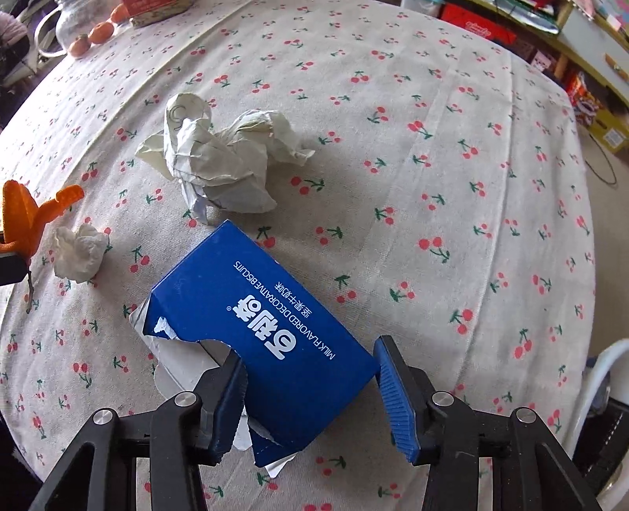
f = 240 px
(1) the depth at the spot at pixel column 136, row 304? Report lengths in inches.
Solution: 4.8
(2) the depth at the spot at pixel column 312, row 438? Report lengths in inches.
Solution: 3.6
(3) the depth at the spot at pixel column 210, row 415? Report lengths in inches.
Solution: 2.6
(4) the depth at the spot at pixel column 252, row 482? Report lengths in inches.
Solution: 3.7
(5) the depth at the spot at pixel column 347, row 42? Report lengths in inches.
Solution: 7.4
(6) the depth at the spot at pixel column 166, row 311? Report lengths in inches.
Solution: 3.9
